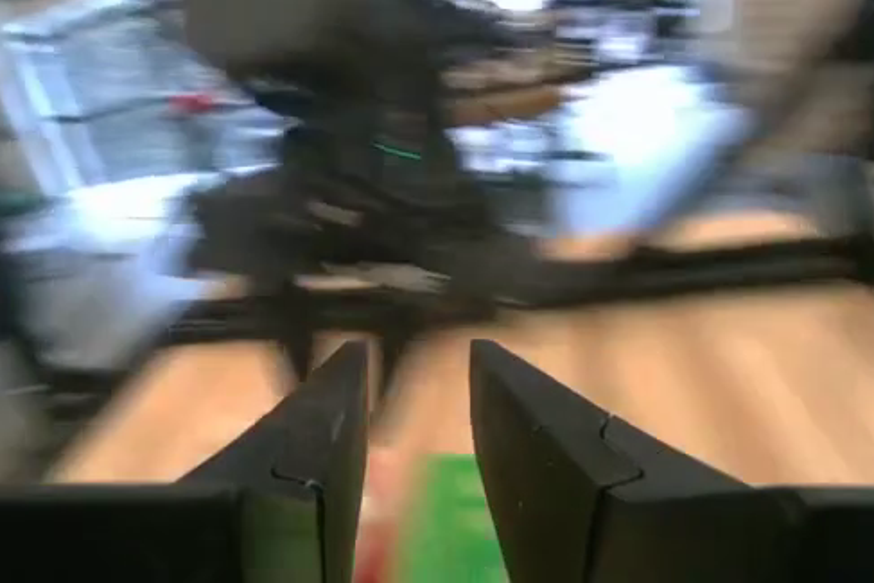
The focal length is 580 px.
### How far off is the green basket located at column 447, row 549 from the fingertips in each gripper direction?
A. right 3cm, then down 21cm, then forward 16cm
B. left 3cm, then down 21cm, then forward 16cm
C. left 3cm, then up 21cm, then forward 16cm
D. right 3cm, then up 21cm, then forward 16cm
A.

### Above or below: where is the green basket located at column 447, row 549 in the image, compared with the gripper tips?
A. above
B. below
B.

